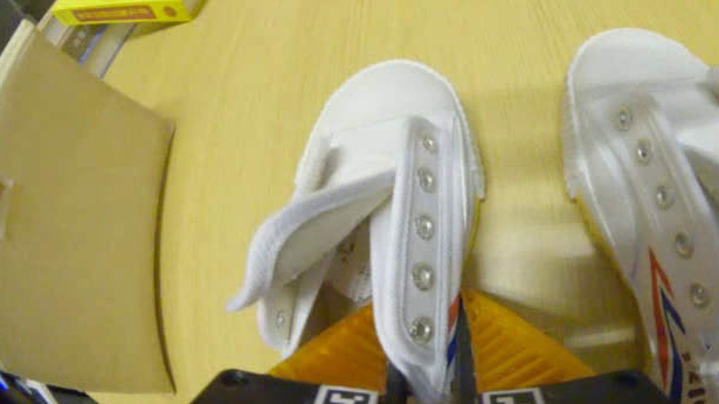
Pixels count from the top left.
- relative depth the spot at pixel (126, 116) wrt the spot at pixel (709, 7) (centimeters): 12.0
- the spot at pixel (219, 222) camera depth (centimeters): 23.6
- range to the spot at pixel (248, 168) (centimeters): 23.7
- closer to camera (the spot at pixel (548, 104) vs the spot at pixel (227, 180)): spot at pixel (548, 104)
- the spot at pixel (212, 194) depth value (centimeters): 24.6
